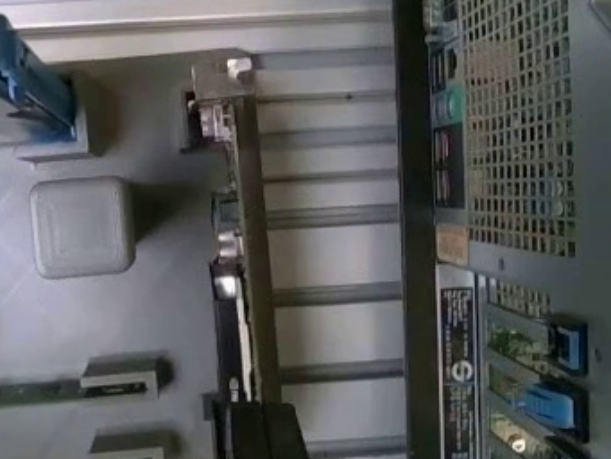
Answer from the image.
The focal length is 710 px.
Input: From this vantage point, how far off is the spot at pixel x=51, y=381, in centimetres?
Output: 33.5 centimetres.
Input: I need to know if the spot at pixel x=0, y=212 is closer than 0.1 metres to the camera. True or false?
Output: false
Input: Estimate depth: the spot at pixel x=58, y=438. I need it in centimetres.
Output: 33.3 centimetres or so.
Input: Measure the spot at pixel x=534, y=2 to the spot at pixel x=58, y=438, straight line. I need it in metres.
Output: The distance is about 0.279 metres.
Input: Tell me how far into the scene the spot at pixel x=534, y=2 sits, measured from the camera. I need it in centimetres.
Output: Its depth is about 24.3 centimetres.
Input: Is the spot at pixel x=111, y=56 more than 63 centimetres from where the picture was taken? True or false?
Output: false
